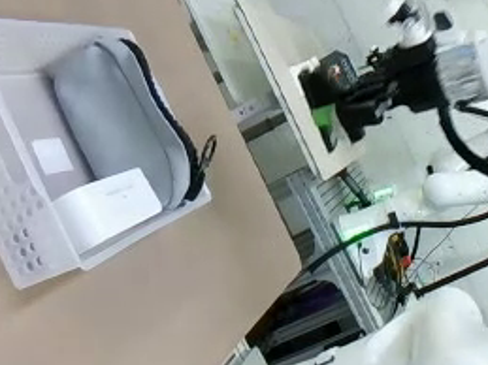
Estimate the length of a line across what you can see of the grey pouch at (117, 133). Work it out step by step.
True size ≈ 10.2 cm
Edges: (86, 160), (163, 96)
Apparent size = √((163 − 86)² + (160 − 96)²) = 100 px
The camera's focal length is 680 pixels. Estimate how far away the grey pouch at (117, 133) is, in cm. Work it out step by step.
Depth = focal length × true size / apparent size = 680 × 10.2 / 100 = 69.4 cm
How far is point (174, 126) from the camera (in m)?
0.667
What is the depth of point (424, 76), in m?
0.799
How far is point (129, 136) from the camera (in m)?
0.664
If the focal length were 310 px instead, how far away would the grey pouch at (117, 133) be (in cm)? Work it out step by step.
Depth = focal length × true size / apparent size = 310 × 10.2 / 100 = 31.6 cm
